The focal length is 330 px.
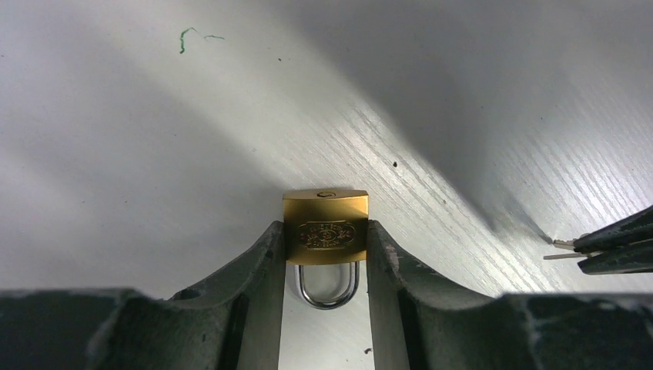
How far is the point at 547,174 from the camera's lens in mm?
175

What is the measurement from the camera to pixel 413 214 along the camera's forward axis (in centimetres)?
16.4

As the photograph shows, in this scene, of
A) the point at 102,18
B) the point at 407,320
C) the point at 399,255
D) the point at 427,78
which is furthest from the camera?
the point at 427,78

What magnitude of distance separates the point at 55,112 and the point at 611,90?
0.852ft

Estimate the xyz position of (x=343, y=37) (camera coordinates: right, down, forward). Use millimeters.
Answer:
(5, -64, 143)

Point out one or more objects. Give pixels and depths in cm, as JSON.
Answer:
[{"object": "closed-looking silver shackle", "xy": [328, 290], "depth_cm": 16.2}, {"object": "key", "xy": [560, 244], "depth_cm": 18.3}, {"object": "brass padlock", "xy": [325, 230], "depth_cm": 13.5}]

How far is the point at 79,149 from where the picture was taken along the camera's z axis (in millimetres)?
131

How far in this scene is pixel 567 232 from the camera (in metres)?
0.18

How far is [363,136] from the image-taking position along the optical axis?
15.2cm

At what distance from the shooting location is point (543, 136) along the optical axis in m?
0.17

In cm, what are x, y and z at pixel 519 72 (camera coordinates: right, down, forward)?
(9.2, -5.5, 16.2)

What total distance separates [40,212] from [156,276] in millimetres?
51

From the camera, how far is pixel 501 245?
177mm

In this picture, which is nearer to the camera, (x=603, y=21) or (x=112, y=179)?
(x=112, y=179)

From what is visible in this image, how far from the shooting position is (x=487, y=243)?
6.88 inches

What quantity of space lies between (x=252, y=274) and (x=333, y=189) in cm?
7.1

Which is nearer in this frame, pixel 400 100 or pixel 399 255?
pixel 399 255

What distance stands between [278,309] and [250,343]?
0.04 meters
